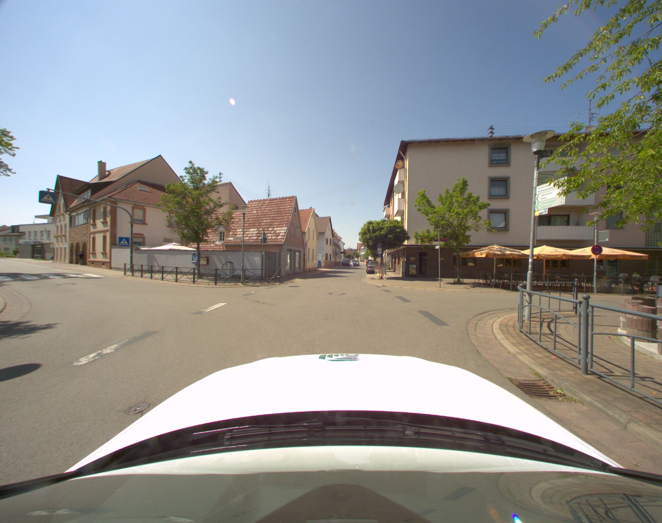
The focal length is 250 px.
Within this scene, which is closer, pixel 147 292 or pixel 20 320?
pixel 20 320

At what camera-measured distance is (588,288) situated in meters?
15.9

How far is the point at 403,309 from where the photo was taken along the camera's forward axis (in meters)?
7.57

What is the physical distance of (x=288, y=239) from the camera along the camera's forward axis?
22.4 metres

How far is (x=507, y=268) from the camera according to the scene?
21603 millimetres

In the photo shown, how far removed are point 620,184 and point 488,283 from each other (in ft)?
44.5

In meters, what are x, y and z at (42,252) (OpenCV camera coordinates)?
(-63.17, -1.64, 53.42)

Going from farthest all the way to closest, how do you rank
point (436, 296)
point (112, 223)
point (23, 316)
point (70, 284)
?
1. point (112, 223)
2. point (70, 284)
3. point (436, 296)
4. point (23, 316)

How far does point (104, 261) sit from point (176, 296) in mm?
23665

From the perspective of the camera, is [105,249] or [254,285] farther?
[105,249]

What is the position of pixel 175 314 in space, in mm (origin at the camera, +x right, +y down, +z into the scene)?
(-4409, 1487, 6836)

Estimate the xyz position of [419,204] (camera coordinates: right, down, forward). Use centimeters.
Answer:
(599, -395, 1775)

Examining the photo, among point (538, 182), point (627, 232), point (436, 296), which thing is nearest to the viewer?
point (538, 182)

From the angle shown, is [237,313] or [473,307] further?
[473,307]

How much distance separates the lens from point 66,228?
1428 inches

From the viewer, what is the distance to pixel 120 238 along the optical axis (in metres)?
20.9

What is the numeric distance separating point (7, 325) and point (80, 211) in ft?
121

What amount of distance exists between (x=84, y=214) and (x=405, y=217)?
39.2 m

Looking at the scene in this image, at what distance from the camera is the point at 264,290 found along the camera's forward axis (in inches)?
465

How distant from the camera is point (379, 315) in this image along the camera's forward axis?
6.72 m

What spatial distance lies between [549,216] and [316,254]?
982 inches

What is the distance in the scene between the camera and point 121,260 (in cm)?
2293

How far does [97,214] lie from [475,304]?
3714cm
